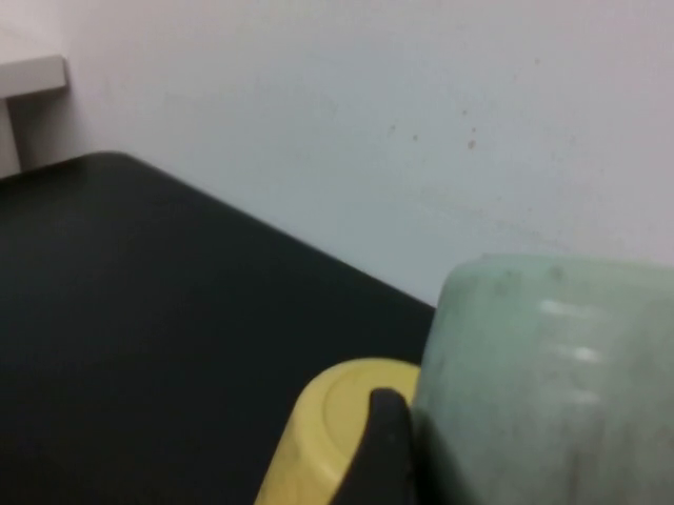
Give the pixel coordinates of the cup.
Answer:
(548, 380)

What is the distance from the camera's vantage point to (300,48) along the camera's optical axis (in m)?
0.394

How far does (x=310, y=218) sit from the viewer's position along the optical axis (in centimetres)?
45.1

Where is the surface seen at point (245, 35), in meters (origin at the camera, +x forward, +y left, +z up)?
(0.417, 0.054, 0.148)

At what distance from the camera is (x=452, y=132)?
0.353 meters

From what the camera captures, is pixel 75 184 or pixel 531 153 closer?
pixel 531 153

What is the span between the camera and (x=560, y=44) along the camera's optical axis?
303 mm

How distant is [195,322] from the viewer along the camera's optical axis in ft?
1.321

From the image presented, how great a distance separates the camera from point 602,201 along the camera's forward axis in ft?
1.051

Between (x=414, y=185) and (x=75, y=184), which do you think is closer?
(x=414, y=185)

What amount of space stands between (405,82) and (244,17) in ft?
0.409

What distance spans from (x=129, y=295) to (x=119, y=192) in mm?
147

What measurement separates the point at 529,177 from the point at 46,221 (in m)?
0.352

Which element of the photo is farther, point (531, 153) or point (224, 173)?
point (224, 173)

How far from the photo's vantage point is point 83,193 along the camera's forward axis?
20.73 inches

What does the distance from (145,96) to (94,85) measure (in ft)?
0.231

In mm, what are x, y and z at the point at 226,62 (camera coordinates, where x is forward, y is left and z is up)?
(437, 70, 136)

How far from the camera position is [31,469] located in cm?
29.9
